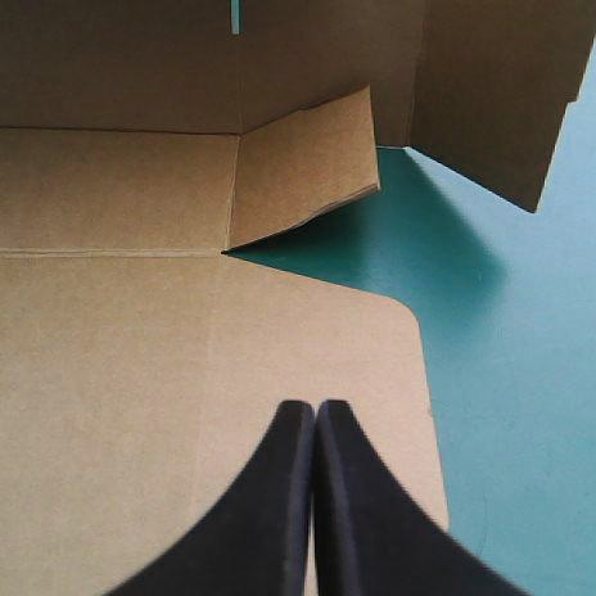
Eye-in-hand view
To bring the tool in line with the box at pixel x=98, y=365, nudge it left.
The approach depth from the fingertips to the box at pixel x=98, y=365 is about 144 millimetres.
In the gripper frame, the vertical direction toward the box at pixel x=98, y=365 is down.
